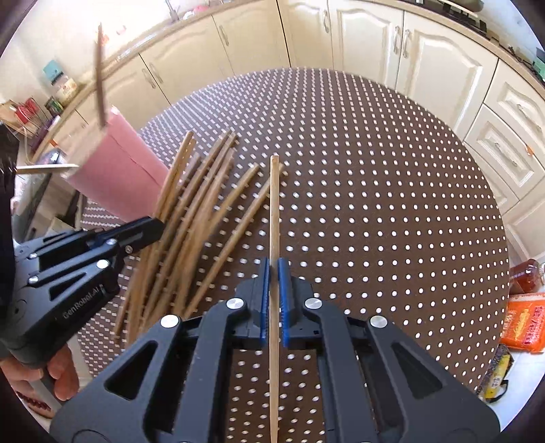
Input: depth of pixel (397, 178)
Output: 16.0 cm, roughly.
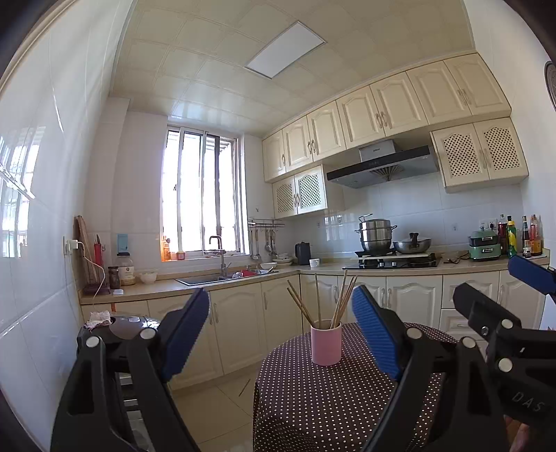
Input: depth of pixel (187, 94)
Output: 149.3 cm, roughly.
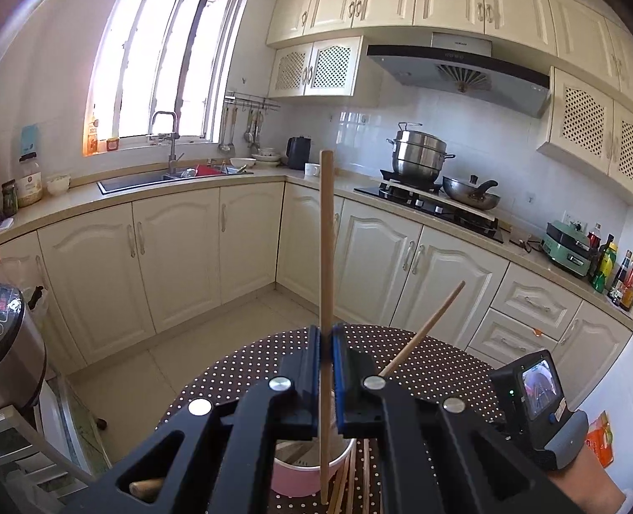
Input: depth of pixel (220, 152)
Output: 159.0 cm, roughly.
